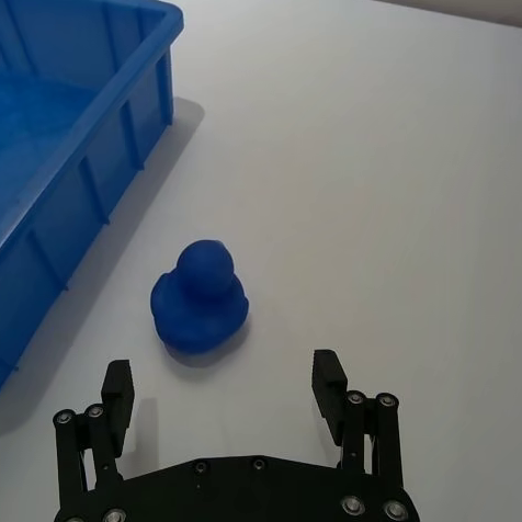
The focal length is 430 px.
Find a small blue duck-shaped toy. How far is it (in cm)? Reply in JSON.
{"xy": [202, 303], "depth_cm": 19.9}
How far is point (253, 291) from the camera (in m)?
0.238
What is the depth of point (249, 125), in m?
0.315
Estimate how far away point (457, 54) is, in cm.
36.5
